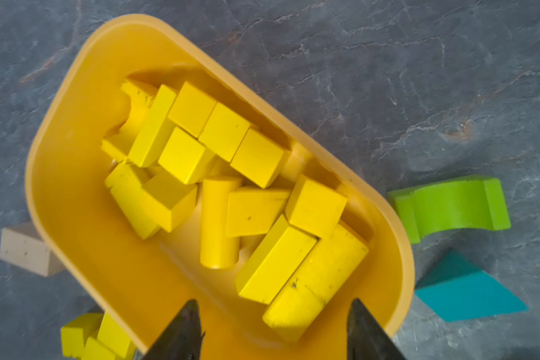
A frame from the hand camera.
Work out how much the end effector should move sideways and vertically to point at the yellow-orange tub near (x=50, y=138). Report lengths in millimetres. Left 159 millimeters, then up 16 millimeters.
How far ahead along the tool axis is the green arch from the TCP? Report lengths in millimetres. Around 83 millimeters.
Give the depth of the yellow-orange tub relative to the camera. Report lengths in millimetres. Around 193 millimeters.
